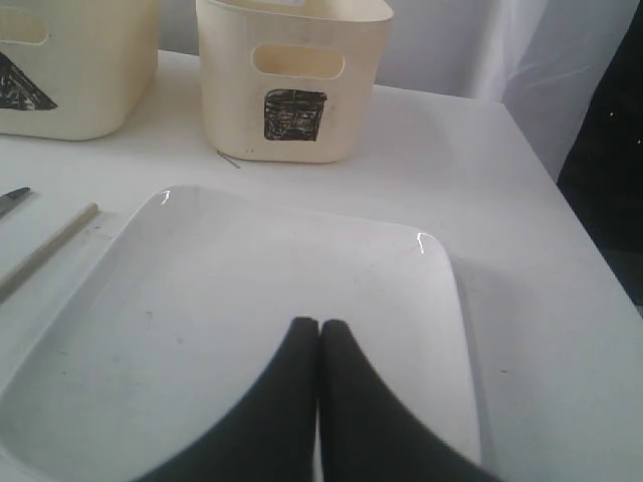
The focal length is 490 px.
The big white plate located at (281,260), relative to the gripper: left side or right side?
Left
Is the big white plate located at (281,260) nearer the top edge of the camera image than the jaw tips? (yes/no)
Yes
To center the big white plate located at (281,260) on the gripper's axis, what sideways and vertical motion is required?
2.6cm to the left / 8.9cm down
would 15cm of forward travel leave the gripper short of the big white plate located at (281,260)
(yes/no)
Yes
